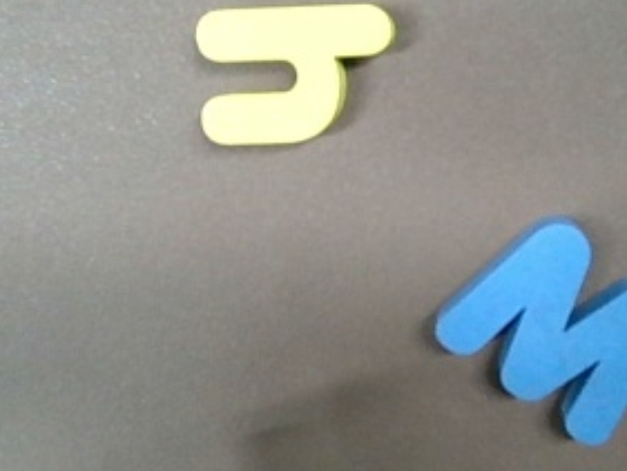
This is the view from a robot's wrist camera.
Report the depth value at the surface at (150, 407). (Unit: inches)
Around 6.9 in
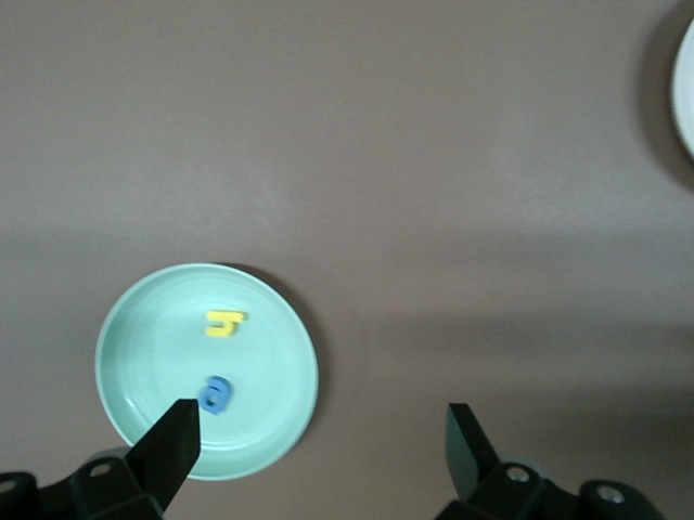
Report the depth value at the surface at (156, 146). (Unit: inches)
Around 14.9 in
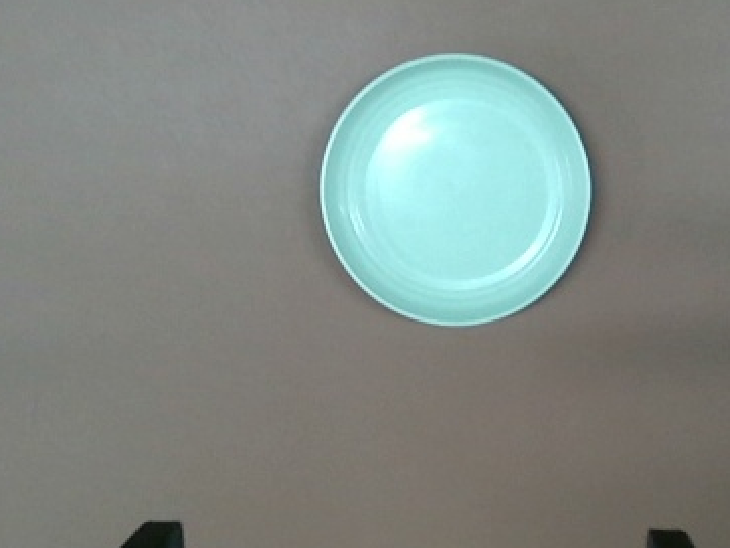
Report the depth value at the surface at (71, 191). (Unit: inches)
Around 25.5 in
